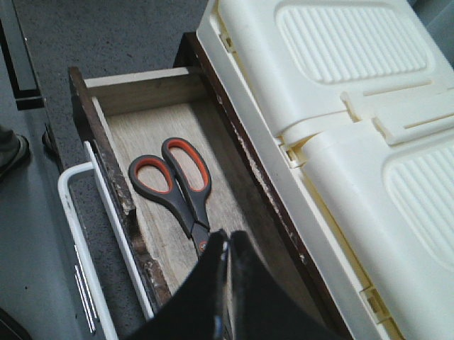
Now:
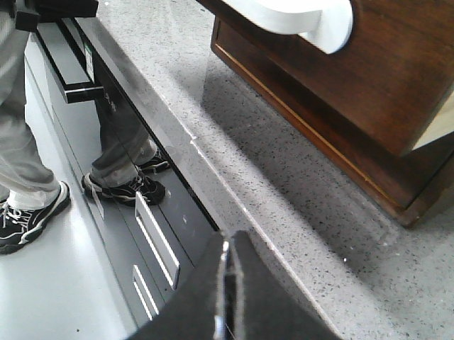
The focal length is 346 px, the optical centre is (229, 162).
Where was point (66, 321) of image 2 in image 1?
[15, 276]
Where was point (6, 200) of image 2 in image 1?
out of view
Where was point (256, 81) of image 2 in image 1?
hidden
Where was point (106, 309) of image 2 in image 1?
[53, 270]
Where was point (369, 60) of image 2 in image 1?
out of view
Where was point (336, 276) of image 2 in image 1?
out of view
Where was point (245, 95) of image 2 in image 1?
hidden
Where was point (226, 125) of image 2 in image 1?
hidden
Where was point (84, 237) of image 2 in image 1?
[39, 196]
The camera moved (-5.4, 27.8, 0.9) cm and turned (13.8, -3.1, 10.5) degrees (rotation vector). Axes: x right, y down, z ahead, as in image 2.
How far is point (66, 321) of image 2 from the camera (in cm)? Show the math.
In image 1: (15, 276)
Lens distortion: small
Without the rotation = (15, 276) rotated by (-13.8, 3.1, -10.5) degrees = (48, 414)
Disparity in y = 414 - 321 = 93 px
Pixels from centre = 414 - 162 = 252 px
Depth = (focal length × move down - pixels from centre × move ahead) / disparity = (346 × 27.8 - 252 × 0.9) / 93 = (9618.8 - 226.8) / 93 = 9392 / 93 = 101.0 cm
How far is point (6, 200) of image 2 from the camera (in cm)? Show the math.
In image 1: out of view, so can't triangulate
Depth by eye ≈ 116.3 cm
